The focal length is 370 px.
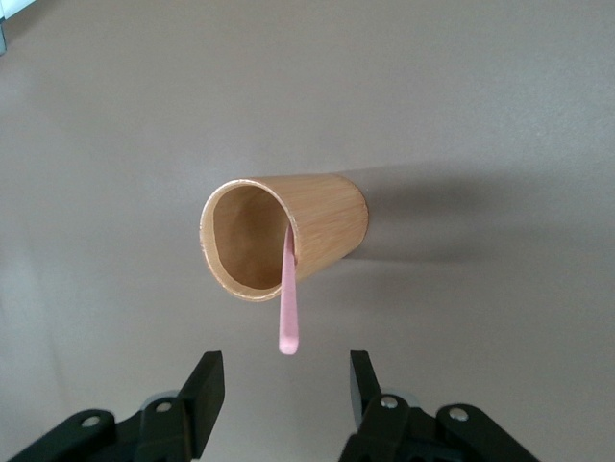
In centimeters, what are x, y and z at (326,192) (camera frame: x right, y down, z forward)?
(1.2, -3.0, 28.4)

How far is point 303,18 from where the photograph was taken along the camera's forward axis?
33.3cm

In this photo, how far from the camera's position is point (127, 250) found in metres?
0.494

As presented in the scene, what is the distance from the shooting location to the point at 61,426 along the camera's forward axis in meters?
0.104

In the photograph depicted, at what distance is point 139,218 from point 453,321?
0.385 metres

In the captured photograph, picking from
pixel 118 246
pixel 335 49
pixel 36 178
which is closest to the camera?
pixel 335 49

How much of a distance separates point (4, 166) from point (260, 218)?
0.541 m

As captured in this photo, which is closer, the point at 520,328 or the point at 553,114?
the point at 553,114

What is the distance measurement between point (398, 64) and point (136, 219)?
362 millimetres

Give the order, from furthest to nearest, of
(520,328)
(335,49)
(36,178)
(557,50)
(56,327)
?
(56,327), (36,178), (335,49), (520,328), (557,50)

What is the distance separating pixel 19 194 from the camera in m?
0.588

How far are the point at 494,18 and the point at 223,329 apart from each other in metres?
0.398

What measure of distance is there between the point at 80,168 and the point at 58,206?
3.28 inches

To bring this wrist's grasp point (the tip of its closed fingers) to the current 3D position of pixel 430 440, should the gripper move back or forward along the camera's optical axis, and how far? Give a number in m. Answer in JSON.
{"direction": "back", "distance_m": 0.061}

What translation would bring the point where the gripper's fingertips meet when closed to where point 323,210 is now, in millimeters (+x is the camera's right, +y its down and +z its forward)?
(20, -75, 100)

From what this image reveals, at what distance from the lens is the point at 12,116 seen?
561mm

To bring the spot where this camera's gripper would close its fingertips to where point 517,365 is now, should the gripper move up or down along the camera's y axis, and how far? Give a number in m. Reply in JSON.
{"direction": "down", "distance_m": 0.048}

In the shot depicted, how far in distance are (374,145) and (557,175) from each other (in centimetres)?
14.0

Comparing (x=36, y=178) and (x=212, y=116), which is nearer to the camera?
(x=212, y=116)

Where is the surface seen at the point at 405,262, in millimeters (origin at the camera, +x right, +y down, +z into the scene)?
(84, 26, 328)

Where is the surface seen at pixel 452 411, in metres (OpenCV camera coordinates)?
(0.041, 0.051, 0.106)

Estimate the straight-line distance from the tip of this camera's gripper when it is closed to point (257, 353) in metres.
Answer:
0.274

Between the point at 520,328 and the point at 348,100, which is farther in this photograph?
the point at 348,100

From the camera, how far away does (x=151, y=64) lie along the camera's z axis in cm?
42.2

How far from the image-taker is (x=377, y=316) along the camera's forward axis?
349 mm

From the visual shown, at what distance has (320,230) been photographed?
0.836 feet

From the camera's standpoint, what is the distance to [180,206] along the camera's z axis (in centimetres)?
43.8
